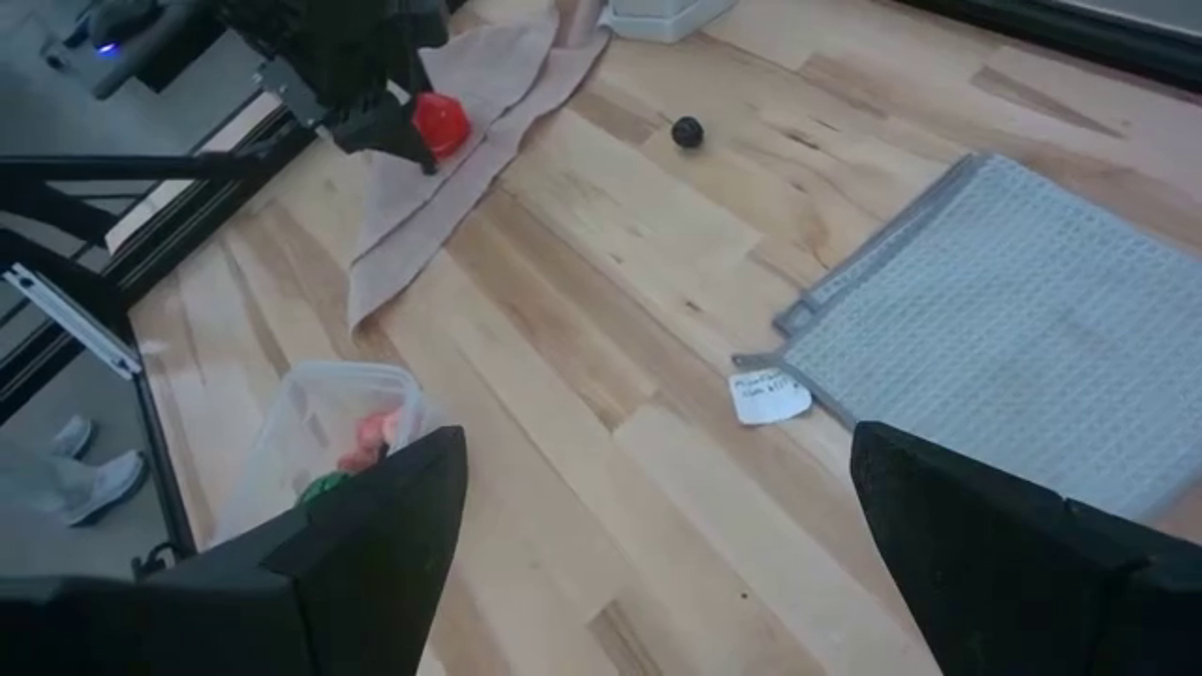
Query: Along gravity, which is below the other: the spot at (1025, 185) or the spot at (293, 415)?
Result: the spot at (1025, 185)
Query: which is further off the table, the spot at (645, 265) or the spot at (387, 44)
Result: the spot at (387, 44)
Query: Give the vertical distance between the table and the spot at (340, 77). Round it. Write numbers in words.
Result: fourteen centimetres
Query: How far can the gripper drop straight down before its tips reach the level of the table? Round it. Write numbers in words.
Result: twenty-seven centimetres
